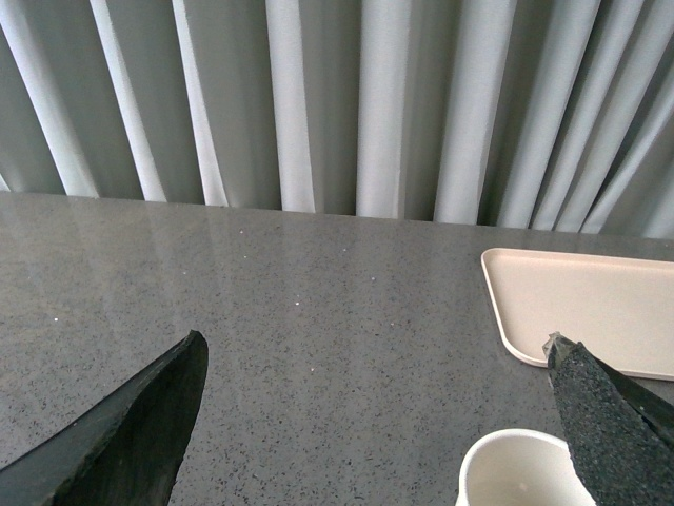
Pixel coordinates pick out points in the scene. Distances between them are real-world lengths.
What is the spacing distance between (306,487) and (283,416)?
0.216ft

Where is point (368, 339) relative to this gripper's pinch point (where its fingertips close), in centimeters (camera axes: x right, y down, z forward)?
(2.5, 6.4, 34.5)

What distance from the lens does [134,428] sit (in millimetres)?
70

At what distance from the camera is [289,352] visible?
0.428 m

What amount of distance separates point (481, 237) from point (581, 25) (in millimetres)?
296

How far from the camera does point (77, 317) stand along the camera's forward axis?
1.559ft

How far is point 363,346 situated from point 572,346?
1.153 feet

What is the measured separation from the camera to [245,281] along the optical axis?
0.536m

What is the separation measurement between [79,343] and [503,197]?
62.2cm

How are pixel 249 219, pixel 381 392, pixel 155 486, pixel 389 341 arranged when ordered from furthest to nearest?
pixel 249 219
pixel 389 341
pixel 381 392
pixel 155 486

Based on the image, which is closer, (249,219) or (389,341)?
(389,341)

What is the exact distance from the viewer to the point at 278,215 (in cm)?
70.8

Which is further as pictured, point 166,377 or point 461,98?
point 461,98

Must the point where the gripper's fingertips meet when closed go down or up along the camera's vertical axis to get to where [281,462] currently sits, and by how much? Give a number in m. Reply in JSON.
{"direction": "down", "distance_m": 0.137}

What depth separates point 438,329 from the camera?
46.1 cm

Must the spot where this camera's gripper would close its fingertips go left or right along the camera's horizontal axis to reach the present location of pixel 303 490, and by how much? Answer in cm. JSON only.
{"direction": "left", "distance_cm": 3.2}

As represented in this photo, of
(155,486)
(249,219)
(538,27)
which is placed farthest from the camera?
(249,219)

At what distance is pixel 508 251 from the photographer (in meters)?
0.594

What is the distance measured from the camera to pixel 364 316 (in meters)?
0.479

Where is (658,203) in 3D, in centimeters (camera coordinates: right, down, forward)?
(49.9, -8.6, 64.3)

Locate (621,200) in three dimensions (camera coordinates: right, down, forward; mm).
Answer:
(443, -91, 645)

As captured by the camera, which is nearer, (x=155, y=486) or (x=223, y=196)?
(x=155, y=486)

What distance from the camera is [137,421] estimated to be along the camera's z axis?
0.071 m

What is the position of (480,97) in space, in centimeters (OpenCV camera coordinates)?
(19.8, -22.1, 57.0)

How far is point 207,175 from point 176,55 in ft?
0.596

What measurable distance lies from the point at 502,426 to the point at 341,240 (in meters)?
0.350

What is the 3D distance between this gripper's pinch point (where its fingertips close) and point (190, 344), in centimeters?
4.2
